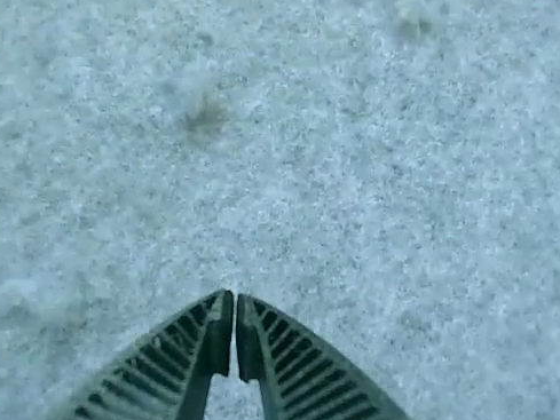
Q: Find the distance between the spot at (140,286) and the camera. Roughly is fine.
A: Its depth is about 0.16m.
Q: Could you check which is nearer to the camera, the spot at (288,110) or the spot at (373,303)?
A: The spot at (373,303) is closer to the camera.
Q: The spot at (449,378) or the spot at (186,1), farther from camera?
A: It would be the spot at (186,1).
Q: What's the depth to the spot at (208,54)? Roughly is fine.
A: The camera is 0.20m from the spot at (208,54).
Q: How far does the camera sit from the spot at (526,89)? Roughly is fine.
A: Somewhere near 0.21m.
